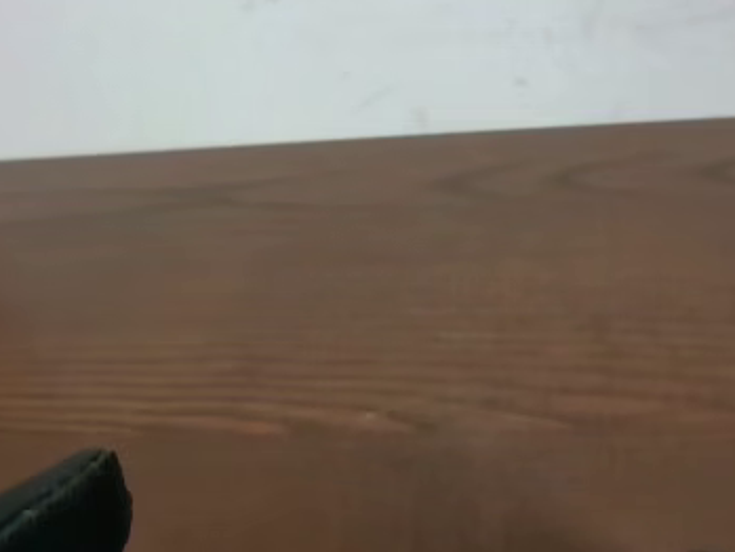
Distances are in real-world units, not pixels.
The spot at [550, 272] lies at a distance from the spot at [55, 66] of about 48.1 centimeters.
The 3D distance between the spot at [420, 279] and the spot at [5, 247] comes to 33.3 centimeters.
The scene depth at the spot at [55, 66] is 63.0 centimeters.
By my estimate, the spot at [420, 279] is 43.4 centimeters from the camera.
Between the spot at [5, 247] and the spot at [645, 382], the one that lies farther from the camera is the spot at [5, 247].
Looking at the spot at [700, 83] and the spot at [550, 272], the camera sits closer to the spot at [550, 272].
